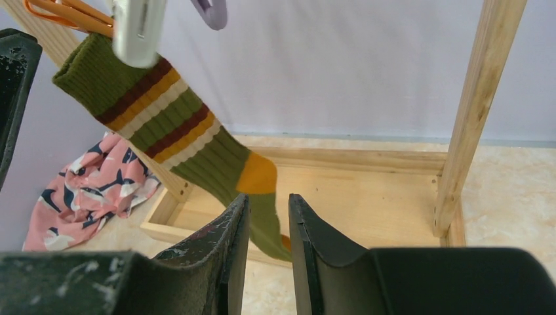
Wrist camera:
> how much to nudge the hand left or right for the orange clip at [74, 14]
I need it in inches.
left: 5 inches
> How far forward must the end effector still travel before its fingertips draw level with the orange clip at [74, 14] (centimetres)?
roughly 11 centimetres
